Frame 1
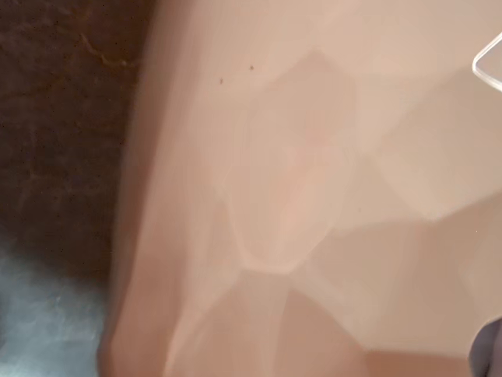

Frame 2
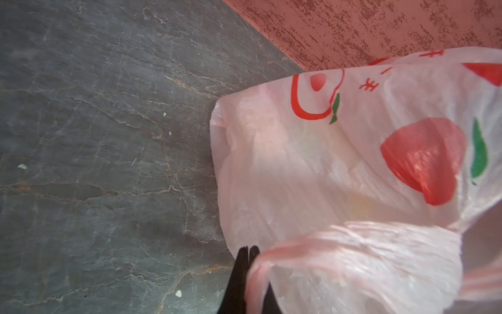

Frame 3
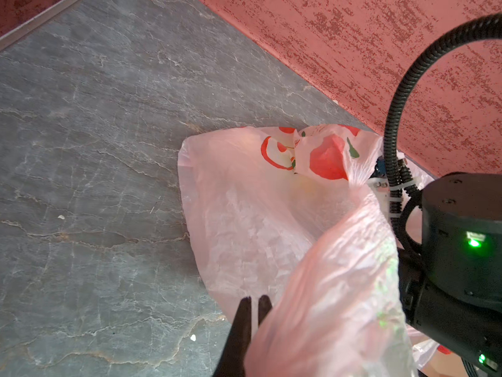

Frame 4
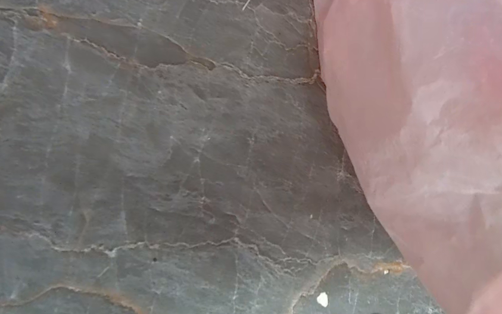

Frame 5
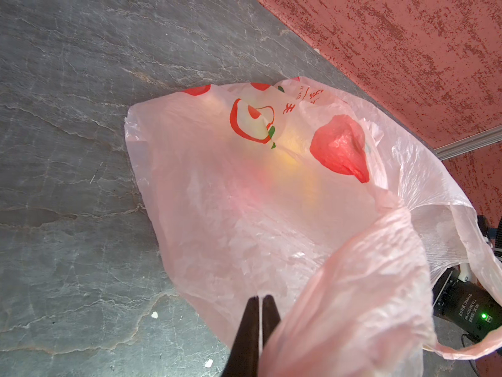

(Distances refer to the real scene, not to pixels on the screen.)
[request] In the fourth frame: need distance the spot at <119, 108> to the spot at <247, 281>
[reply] 0.094 meters.
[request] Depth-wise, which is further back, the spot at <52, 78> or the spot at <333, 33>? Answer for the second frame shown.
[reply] The spot at <333, 33>.
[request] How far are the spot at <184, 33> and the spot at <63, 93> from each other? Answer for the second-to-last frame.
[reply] 0.056 meters.
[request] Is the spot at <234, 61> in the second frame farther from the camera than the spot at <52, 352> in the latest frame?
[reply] Yes.
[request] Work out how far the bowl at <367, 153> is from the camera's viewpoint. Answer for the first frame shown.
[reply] 0.192 meters.
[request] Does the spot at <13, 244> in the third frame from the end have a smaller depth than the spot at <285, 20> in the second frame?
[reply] Yes.
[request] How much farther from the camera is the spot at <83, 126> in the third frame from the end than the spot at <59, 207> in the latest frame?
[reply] 0.059 meters.
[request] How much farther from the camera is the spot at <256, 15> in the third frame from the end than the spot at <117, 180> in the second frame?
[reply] 0.292 meters.
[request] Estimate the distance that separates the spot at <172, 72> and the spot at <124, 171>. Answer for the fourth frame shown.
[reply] 0.047 meters.
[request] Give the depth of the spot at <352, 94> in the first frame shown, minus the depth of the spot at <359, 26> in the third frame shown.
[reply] -0.284 meters.
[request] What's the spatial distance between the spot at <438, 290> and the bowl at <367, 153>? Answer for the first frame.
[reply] 0.074 meters.
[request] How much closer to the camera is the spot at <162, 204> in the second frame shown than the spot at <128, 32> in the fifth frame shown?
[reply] 0.081 meters.
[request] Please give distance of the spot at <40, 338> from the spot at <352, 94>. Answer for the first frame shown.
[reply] 0.140 meters.
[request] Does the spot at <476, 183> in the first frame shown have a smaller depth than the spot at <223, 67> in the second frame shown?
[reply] Yes.
